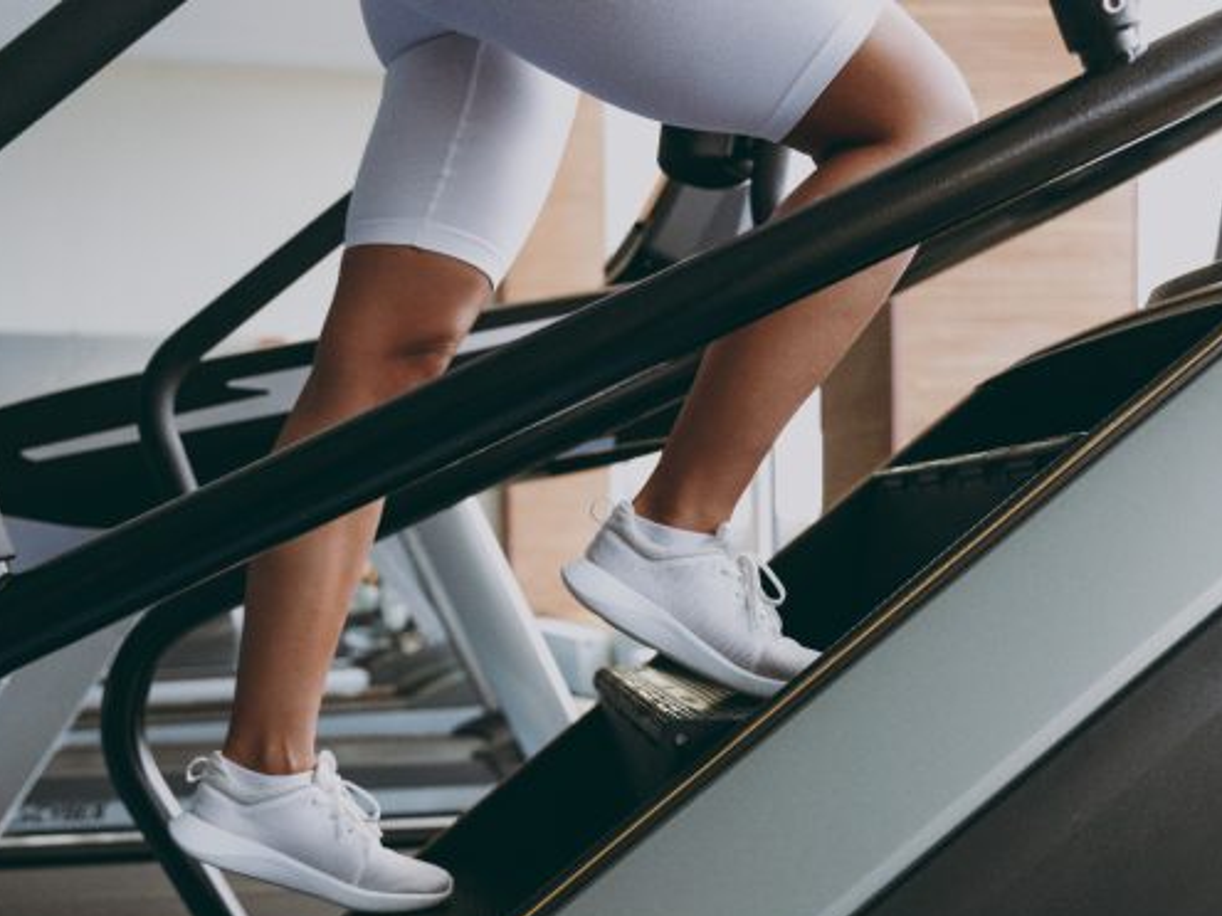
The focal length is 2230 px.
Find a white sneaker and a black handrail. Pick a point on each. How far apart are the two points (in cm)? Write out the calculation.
White sneaker: at (302, 838), depth ≈ 193.5 cm
Black handrail: at (191, 613), depth ≈ 235.5 cm
Difference across the image ≈ 24.4 cm
Depth difference = 235.5 - 193.5 = 42.0 cm
Distance = sqrt(difference across the image^2 + depth difference^2) = sqrt(24.4^2 + 42.0^2) = 48.6 cm
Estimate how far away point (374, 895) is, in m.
2.009
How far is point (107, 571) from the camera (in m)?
1.623
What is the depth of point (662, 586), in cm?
189.7
